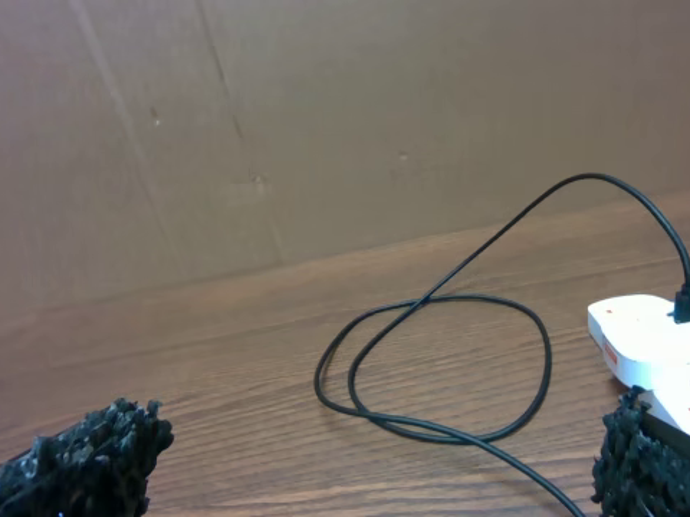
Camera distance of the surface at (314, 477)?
Approximately 31.9 centimetres.

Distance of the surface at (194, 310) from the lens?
60.2 centimetres from the camera.

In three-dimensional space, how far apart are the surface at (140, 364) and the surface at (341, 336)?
Best guess: 22.6 centimetres.

